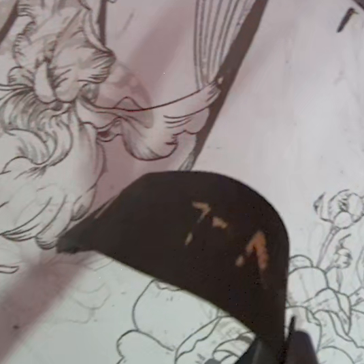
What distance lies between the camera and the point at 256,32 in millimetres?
179

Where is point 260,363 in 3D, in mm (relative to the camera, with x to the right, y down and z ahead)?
(15, 30, 89)

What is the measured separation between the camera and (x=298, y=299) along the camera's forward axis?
0.187m

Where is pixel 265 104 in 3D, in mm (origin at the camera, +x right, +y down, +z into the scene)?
(34, -30, 182)

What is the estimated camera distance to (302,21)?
0.174m

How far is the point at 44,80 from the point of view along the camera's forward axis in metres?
0.204

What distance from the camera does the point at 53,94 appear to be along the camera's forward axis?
0.666 feet

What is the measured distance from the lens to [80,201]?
8.05 inches

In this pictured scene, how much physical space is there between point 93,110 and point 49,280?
0.066 metres

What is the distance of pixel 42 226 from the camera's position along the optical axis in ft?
0.687

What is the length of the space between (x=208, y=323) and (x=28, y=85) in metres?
0.117

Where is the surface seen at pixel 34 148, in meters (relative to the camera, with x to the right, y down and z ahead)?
(-0.058, -0.015, 0.207)

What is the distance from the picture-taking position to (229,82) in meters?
0.184

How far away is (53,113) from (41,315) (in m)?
0.076

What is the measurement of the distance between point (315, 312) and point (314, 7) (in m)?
0.114

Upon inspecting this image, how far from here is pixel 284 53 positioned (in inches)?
6.99
